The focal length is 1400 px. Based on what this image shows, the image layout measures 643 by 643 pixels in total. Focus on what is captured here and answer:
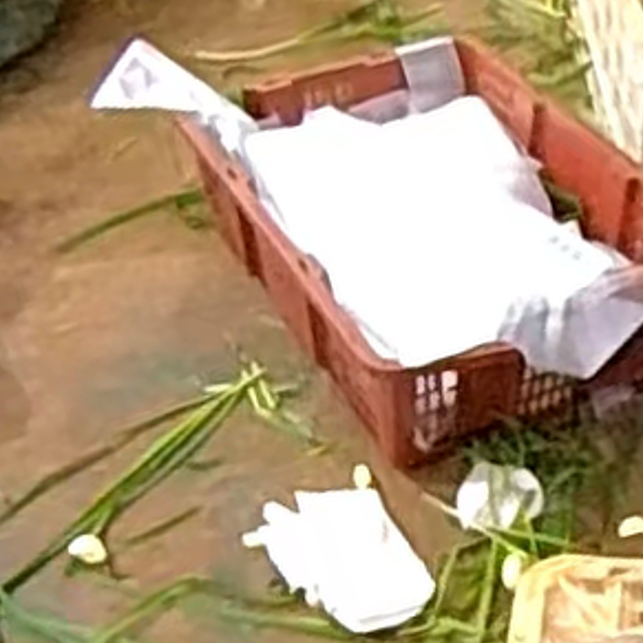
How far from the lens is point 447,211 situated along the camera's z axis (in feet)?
3.860

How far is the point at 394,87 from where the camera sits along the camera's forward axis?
1401 mm

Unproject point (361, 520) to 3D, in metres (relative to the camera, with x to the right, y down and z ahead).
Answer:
(0.031, 0.156, 1.091)

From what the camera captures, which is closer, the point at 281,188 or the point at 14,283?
the point at 281,188

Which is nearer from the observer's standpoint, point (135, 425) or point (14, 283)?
point (135, 425)

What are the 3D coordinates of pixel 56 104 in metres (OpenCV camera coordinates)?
(-0.309, -0.251, 1.678)

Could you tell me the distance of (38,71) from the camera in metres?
1.748

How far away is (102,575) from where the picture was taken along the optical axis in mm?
1082

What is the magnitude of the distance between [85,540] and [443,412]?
30.3 centimetres

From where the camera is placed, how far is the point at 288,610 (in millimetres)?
1033

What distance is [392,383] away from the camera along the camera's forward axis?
3.564 ft

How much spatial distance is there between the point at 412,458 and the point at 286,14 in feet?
2.750

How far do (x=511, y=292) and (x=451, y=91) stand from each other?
0.402m

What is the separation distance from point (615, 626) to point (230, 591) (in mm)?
351

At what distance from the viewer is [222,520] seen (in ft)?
3.652

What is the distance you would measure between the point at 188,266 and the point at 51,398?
0.201 meters

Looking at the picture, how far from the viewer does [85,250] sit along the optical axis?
1423mm

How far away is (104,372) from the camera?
4.191ft

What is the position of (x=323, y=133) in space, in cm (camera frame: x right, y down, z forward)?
(0.3, -17.4, 133.1)

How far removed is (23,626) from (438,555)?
0.319 meters
